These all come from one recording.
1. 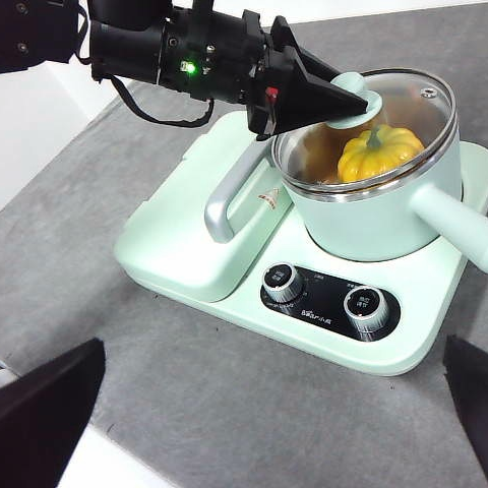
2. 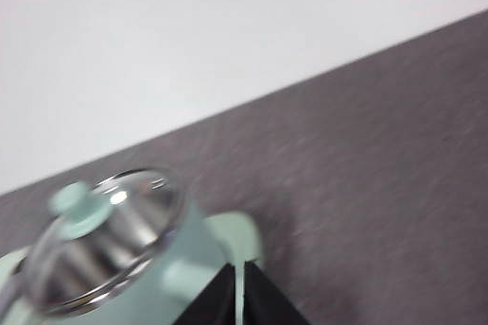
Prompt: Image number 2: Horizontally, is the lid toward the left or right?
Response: Left.

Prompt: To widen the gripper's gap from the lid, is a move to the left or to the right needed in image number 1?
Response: Left.

